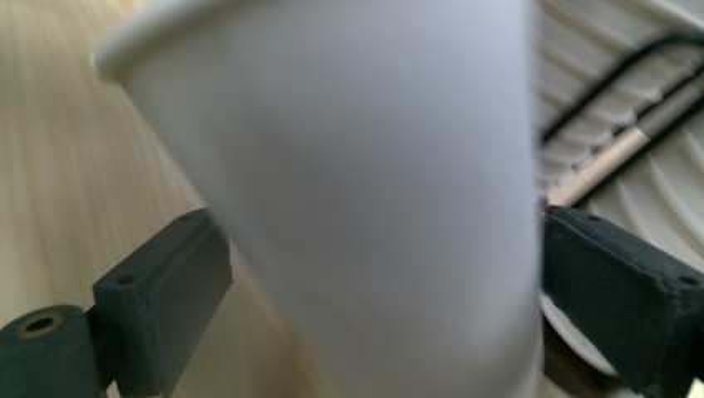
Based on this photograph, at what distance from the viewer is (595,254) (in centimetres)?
7.3

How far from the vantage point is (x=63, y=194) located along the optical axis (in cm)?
14.1

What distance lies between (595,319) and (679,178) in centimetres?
9.4

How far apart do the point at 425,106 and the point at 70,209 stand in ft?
0.460

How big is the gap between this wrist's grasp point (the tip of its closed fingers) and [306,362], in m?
0.063

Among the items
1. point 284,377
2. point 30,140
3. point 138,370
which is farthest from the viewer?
point 30,140

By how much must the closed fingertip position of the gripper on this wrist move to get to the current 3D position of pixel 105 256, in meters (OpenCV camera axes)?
(-0.100, 0.015, 0.020)

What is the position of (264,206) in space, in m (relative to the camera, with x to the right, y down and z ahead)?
(-0.021, 0.002, 0.086)

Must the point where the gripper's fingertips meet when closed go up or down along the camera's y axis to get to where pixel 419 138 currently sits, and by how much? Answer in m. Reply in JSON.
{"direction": "up", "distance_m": 0.020}

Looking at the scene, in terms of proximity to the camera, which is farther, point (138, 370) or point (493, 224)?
point (493, 224)

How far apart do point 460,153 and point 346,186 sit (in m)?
0.027

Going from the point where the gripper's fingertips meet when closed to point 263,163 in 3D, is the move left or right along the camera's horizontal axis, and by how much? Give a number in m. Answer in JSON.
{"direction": "left", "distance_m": 0.029}

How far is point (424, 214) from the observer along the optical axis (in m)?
0.087

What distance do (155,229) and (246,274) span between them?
42 millimetres

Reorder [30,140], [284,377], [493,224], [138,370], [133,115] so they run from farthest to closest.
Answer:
[133,115] > [30,140] > [284,377] > [493,224] > [138,370]

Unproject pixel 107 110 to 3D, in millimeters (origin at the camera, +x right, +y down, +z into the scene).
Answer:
(-119, -43, 175)

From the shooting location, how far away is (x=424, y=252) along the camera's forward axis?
0.090 meters

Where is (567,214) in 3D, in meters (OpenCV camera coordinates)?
(0.051, 0.004, 0.086)

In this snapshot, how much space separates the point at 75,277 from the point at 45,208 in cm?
3.3

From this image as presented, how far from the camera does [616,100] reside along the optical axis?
15.3 cm

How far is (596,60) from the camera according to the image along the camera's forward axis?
149 mm

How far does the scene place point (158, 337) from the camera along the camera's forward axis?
62 millimetres

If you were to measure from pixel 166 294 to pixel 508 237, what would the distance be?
75 mm

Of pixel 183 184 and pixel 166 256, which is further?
pixel 183 184

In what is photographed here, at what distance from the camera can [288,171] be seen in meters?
0.083

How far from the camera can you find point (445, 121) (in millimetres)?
81

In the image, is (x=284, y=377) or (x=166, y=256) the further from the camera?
(x=284, y=377)
